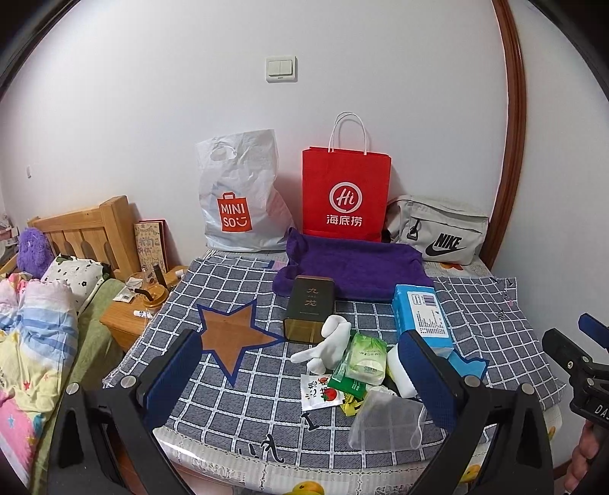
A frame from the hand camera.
- Which border of the frame, right or left, lies nearest the blue tissue pack?
= right
- If the camera rolled a full turn around its lens axis, which side of the image would the blue tissue pack be on, right or left?
= right
